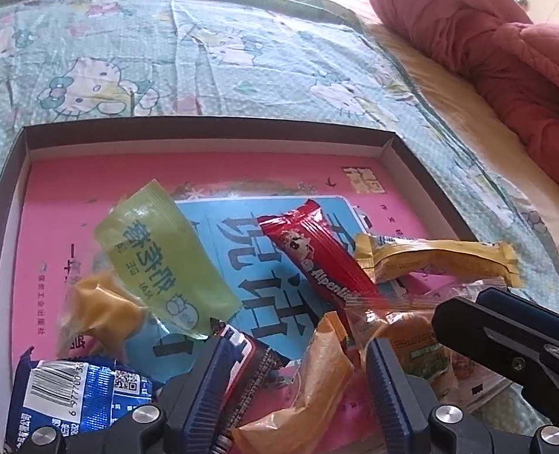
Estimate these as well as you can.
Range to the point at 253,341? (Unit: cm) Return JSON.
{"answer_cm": 15.0}
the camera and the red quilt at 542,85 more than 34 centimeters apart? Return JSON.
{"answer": true}
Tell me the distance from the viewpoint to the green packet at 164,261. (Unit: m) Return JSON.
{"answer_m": 0.158}
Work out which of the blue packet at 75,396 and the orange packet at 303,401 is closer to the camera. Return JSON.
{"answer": "blue packet"}
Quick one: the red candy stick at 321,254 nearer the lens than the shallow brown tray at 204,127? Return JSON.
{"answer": true}
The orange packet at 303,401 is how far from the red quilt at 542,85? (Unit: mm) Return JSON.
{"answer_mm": 748}
